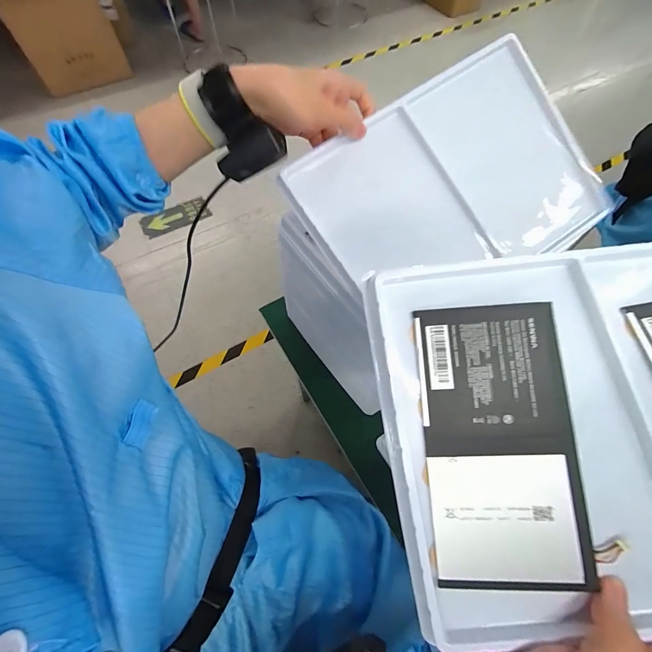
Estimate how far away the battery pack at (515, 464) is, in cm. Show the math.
Edge pixels: (492, 305), (517, 589)
Physical size ~ 18.3 cm
Size in pixels = sqrt((517 - 492)**2 + (589 - 305)**2) = 285 px
Focal length ~ 330 px
Distance from the camera = focal length * physical size / size in pixels = 330 * 18.3 / 285 = 21.2 cm
